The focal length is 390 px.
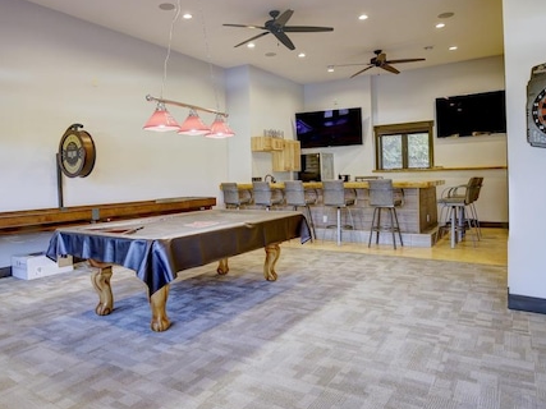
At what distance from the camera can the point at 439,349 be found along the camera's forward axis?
2.82 meters

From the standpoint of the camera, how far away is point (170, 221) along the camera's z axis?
12.5 feet

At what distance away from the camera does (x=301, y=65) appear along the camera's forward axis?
8459mm

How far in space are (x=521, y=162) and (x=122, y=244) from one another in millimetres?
3380

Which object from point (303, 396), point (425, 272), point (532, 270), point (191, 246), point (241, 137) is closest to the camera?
point (303, 396)

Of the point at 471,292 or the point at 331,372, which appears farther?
the point at 471,292

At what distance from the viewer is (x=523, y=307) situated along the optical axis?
3.64 m

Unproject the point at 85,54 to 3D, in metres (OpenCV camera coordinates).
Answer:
(-2.83, -2.26, 5.42)

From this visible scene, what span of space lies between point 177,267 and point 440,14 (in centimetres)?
565

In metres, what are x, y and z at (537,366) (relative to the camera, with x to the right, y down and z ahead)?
(1.56, 0.96, 2.64)

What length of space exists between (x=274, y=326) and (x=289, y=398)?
99 centimetres

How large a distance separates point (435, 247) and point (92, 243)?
5.32m

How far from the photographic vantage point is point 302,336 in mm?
2966

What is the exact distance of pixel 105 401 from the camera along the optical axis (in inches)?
80.4

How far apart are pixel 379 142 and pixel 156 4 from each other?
6.47 m

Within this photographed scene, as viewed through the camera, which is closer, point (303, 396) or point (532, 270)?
point (303, 396)

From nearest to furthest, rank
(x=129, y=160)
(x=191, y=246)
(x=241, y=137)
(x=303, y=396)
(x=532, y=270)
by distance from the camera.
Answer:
(x=303, y=396) → (x=191, y=246) → (x=532, y=270) → (x=129, y=160) → (x=241, y=137)

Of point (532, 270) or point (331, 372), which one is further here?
point (532, 270)

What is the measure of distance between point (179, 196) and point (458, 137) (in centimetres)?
614

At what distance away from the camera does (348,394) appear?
7.31 feet

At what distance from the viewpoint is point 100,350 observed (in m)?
2.63

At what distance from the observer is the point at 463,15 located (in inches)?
243

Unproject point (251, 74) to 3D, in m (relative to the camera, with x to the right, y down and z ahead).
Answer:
(-0.50, -2.81, 8.26)
